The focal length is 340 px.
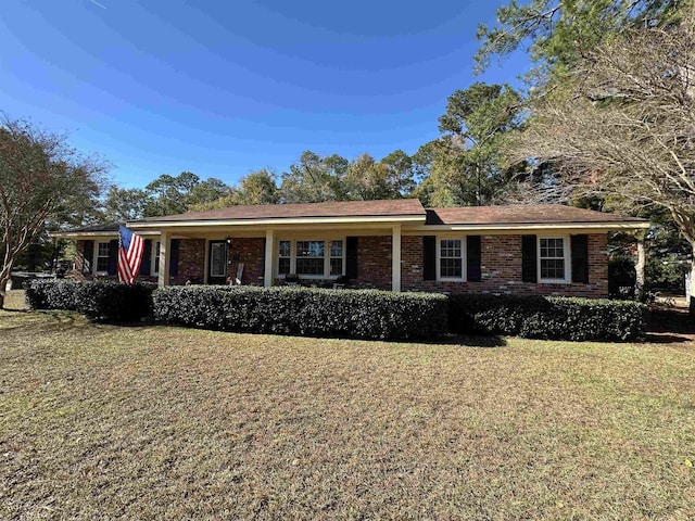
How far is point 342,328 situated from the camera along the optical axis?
304 inches

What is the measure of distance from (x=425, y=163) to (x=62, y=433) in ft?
97.9

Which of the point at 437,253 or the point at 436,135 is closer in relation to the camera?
the point at 437,253

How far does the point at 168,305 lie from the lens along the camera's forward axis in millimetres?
8750

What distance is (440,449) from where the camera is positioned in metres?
3.05

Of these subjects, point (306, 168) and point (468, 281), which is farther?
point (306, 168)

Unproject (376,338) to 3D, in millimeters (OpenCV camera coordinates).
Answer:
(644, 1738, 7590)

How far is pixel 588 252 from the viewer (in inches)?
387

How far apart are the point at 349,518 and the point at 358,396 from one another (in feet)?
6.91

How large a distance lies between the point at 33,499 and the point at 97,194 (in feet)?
49.7

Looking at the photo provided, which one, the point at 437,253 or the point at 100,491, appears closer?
the point at 100,491

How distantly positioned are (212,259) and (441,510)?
13.1 m

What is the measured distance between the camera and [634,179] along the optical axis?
8.91 meters

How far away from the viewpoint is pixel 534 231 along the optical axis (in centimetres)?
1012

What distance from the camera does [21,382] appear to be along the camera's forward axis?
4.57m

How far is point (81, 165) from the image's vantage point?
12.4 meters

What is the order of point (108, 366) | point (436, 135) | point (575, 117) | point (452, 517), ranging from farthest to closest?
point (436, 135) > point (575, 117) > point (108, 366) > point (452, 517)

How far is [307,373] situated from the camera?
515cm

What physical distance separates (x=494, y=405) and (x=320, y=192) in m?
27.8

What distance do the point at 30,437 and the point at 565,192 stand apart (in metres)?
13.5

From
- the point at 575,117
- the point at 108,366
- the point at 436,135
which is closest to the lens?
the point at 108,366

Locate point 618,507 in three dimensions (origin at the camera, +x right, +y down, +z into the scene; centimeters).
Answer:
(186, 169, 232)

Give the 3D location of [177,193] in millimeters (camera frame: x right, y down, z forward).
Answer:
(-22227, -8735, 44344)
